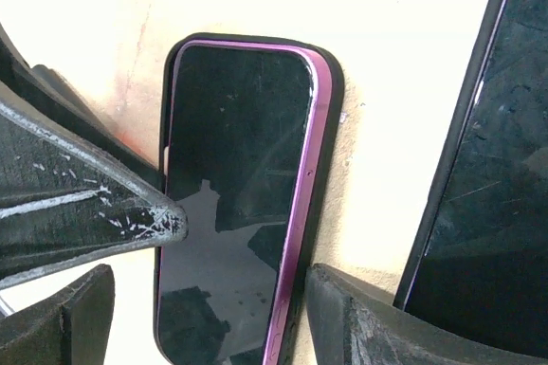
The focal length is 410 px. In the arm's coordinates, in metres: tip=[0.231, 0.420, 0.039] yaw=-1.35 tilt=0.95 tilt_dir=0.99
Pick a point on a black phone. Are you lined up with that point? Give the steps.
Black phone: pixel (506, 276)
Going straight down, the gripper lands at: (226, 266)
Offset right in the image ≈ 0.085 m
Offset up in the image ≈ 0.017 m, after correcting for the viewing angle (in raw pixels, the point is below the landing spot)
Image right, in the arm's axes = (cos(yaw), sin(yaw)) = (cos(-1.35), sin(-1.35)) = (0.219, -0.976)
Image up, in the arm's axes = (-sin(yaw), cos(yaw)) = (0.976, 0.219)
Move = offset right × image right + offset up × image up = 0.085 × (0.219, -0.976) + 0.017 × (0.976, 0.219) = (0.035, -0.079) m
Target = tip + move = (0.231, 0.420) + (0.035, -0.079) = (0.266, 0.341) m
Length of the move = √(0.035² + (-0.079)²) = 0.086 m
Lined up (within 0.02 m)? 0.086 ≥ 0.02, so no
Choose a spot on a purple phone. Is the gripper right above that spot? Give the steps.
Purple phone: pixel (252, 88)
Going straight down, the gripper lands at: (226, 266)
Offset right in the image ≈ 0.011 m
Offset up in the image ≈ 0.063 m
Image right, in the arm's axes = (cos(yaw), sin(yaw)) = (cos(-1.35), sin(-1.35)) = (0.219, -0.976)
Image up, in the arm's axes = (-sin(yaw), cos(yaw)) = (0.976, 0.219)
Move = offset right × image right + offset up × image up = 0.011 × (0.219, -0.976) + 0.063 × (0.976, 0.219) = (0.064, 0.003) m
Target = tip + move = (0.231, 0.420) + (0.064, 0.003) = (0.295, 0.423) m
Length of the move = √(0.064² + 0.003²) = 0.064 m
Lined up (within 0.02 m)? 0.064 ≥ 0.02, so no
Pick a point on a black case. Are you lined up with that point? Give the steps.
Black case: pixel (202, 36)
Going straight down, the gripper lands at: (226, 266)
Offset right in the image ≈ -0.012 m
Offset up in the image ≈ 0.082 m
Image right, in the arm's axes = (cos(yaw), sin(yaw)) = (cos(-1.35), sin(-1.35)) = (0.219, -0.976)
Image up, in the arm's axes = (-sin(yaw), cos(yaw)) = (0.976, 0.219)
Move = offset right × image right + offset up × image up = -0.012 × (0.219, -0.976) + 0.082 × (0.976, 0.219) = (0.077, 0.030) m
Target = tip + move = (0.231, 0.420) + (0.077, 0.030) = (0.308, 0.450) m
Length of the move = √(0.077² + 0.030²) = 0.083 m
Lined up (within 0.02 m)? 0.083 ≥ 0.02, so no
